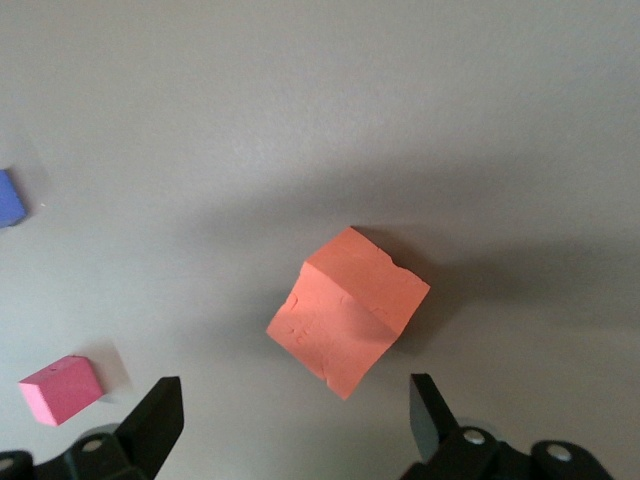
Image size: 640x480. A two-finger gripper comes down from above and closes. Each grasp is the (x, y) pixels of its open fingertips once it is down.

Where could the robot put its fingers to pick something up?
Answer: [[296, 262], [408, 346]]

